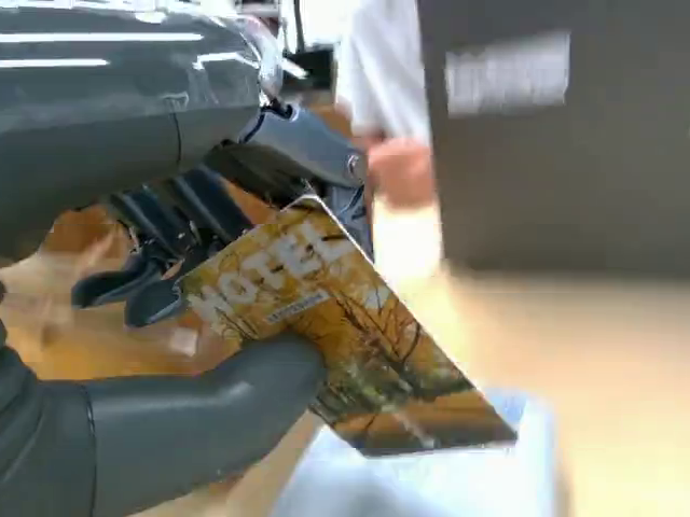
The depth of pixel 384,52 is 84.4cm.
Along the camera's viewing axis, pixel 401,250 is 38.5cm out.
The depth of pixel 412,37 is 81.3cm.
